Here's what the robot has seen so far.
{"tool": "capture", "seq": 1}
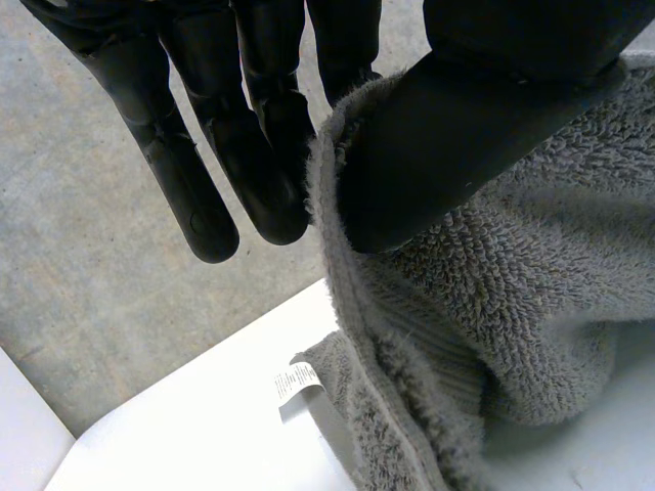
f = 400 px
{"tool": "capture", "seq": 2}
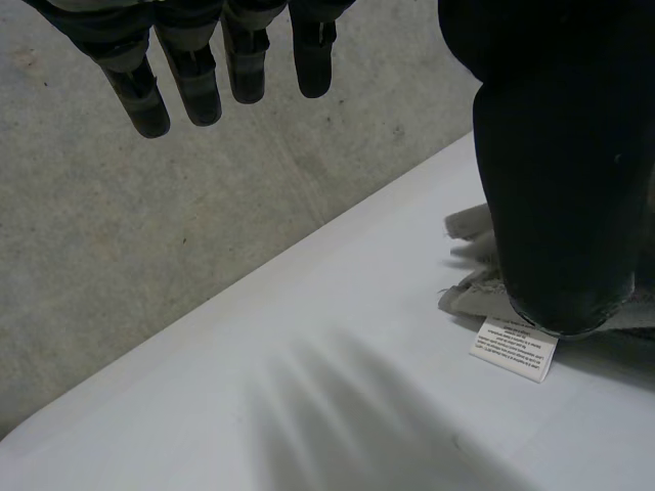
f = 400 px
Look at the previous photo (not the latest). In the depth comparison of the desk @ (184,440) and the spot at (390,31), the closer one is the desk @ (184,440).
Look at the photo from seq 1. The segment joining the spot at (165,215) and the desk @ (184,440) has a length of 32.9 cm.
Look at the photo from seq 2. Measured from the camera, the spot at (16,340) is 55.8 cm away.
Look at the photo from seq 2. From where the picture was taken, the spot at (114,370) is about 56.4 cm away.
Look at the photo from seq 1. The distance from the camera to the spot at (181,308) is 62.3 cm.
